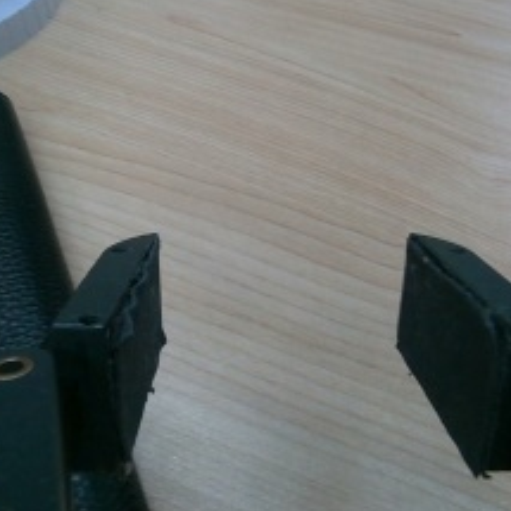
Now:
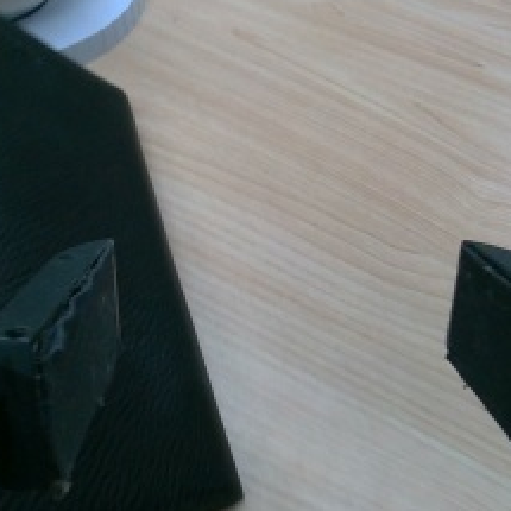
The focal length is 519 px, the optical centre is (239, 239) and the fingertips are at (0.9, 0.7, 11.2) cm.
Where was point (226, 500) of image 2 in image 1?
out of view
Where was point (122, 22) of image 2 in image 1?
[34, 16]
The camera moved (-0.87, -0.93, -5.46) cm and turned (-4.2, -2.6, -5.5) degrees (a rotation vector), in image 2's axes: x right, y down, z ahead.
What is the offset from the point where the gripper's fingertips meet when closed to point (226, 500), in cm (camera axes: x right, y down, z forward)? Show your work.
In image 1: out of view, so can't triangulate
Depth by eye: about 16.5 cm
Right of the camera = (x - centre x) * depth / focal length = (226 - 239) * 16.5 / 519 = -0.4 cm
Down from the camera = (y - centre y) * depth / focal length = (500 - 239) * 16.5 / 519 = 8.3 cm
Offset = (right, down, depth) - fingertips = (-0.4, 8.3, 16.5) - (0.9, 0.7, 11.2) = (-1.3, 7.6, 5.3) cm
Between the fingers? no
